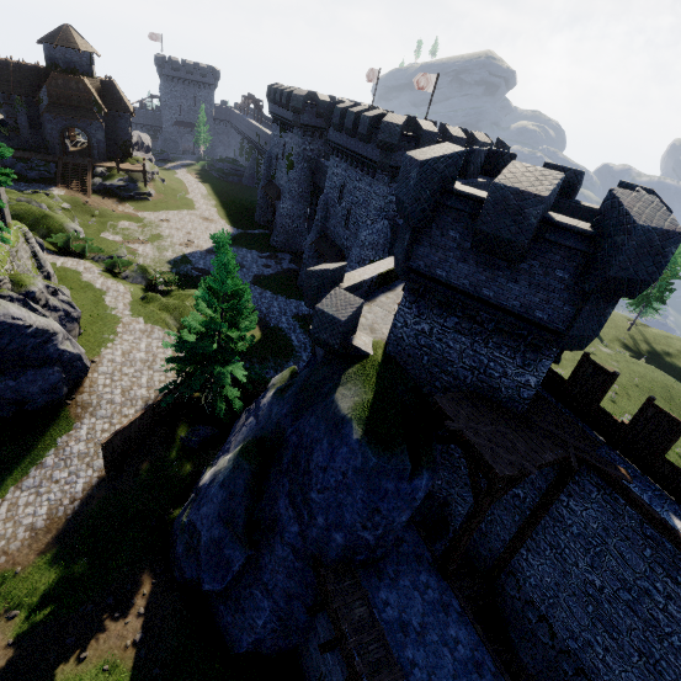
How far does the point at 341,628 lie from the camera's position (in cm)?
1138

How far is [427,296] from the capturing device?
1280 centimetres

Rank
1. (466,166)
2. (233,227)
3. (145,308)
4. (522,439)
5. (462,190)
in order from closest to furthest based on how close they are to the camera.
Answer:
1. (462,190)
2. (522,439)
3. (466,166)
4. (145,308)
5. (233,227)

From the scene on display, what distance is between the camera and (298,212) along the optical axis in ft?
153

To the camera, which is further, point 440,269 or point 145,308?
point 145,308

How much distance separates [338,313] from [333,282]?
3.38 meters

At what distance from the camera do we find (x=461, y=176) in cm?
1258

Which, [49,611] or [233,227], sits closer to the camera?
[49,611]

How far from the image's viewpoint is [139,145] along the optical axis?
5880cm

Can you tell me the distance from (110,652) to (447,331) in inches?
640

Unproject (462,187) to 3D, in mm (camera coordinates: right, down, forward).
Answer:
(3443, -4336, 10878)

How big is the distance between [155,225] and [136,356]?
1092 inches

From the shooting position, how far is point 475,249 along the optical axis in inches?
419

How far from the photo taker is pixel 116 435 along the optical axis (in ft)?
61.0

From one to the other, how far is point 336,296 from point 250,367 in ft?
32.1

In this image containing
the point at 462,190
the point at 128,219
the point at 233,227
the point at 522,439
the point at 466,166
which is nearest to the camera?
the point at 462,190

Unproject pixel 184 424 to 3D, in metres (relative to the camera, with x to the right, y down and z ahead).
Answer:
(-8.73, 4.60, 22.34)

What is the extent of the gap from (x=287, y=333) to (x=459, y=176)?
22.6 meters

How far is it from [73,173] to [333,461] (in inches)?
2057

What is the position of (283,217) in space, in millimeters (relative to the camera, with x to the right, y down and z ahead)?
(-6795, -14932, 46603)

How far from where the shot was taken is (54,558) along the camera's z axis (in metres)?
16.5

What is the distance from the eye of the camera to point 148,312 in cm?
2728

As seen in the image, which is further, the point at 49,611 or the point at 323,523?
the point at 49,611
